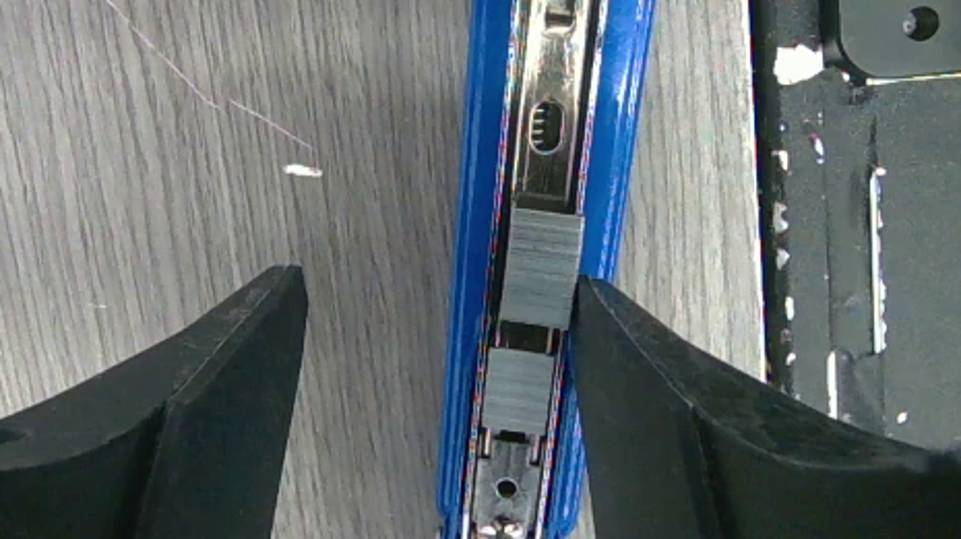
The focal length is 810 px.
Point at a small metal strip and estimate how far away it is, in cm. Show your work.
Location: (542, 259)
Edge pixels: (534, 326), (548, 213)
Apparent span = √((548 - 534)² + (326 - 213)²) = 114 px
True span ≈ 2.1 cm
Distance = focal length × true span / apparent span = 810 × 2.1 / 114 = 14.9 cm
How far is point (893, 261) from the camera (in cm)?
16.5
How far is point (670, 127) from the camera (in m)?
0.167
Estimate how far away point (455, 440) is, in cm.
17.2
